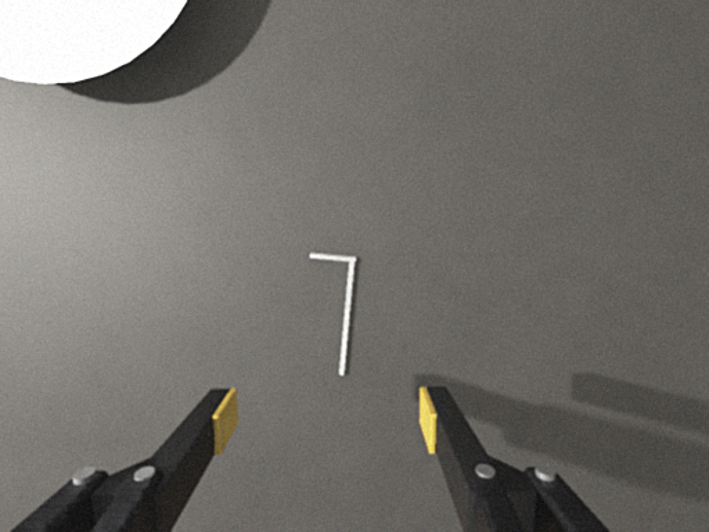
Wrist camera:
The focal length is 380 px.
Prompt: how far the hex key @ column 348, row 299 from the spot at column 43, row 247
I need it in cm.
Response: 17.1

Prompt: Roughly how far is the spot at column 157, row 311 from the spot at column 477, row 81 in the actual scene in cm?
Response: 21.7

Prompt: Camera distance of the hex key @ column 348, row 299 in cm?
Response: 21.3

Prompt: For the log: distance between the spot at column 281, row 275 and the spot at column 276, row 40 in cm?
Response: 12.4

Prompt: How far is the spot at column 164, row 399 from where the picture was taken in cm?
Response: 22.2

Prompt: Where along the depth axis is the spot at column 324, row 130, counting from the camera in cm?
Response: 20.5

Prompt: I'm wondering how far the spot at column 164, row 399 is from the spot at column 324, row 130. I need it in cm.
Response: 17.9

Prompt: Looking at this photo, what's the depth of the spot at column 281, row 275 in cm?
Response: 21.4

